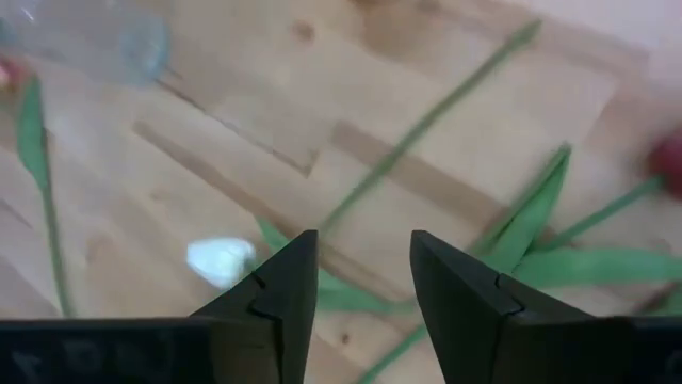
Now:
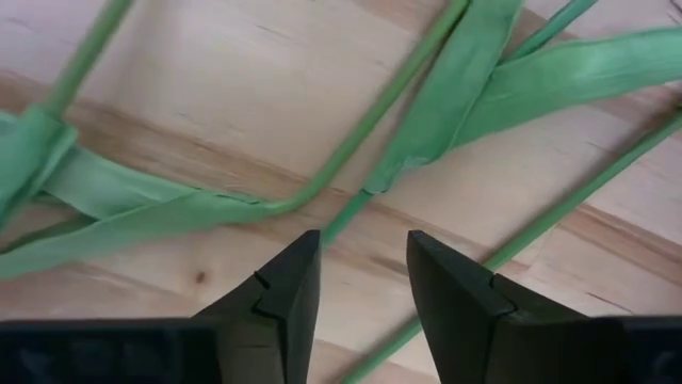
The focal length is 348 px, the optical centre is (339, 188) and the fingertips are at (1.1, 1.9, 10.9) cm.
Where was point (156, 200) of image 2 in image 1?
[336, 289]
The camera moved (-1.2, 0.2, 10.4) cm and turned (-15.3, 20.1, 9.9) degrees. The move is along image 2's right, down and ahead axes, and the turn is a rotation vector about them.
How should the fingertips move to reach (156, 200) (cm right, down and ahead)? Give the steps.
Same point in image 1: (336, 289)
Lens distortion: small
Without the rotation = (336, 289) rotated by (15.3, -20.1, -9.9) degrees = (221, 206)
Parallax in x = 221 − 156 = 65 px
Pixels from centre = 221 − 339 = -118 px
Depth = (focal length × move right − pixels from centre × move ahead) ÷ parallax = (348 × (-1.2) − (-118) × 10.4) ÷ 65 = (-417.6 − (-1227.2)) ÷ 65 = 809.6 ÷ 65 = 12.5 cm
Right of the camera = (x − centre x) × depth ÷ focal length = (156 − 339) × 12.5 ÷ 348 = -6.6 cm
Down from the camera = (y − centre y) × depth ÷ focal length = (200 − 188) × 12.5 ÷ 348 = 0.4 cm
From the fingertips = (right, down, depth) − fingertips = (-6.6, 0.4, 12.5) − (1.1, 1.9, 10.9) = (-7.7, -1.5, 1.6) cm
Between the fingers? no
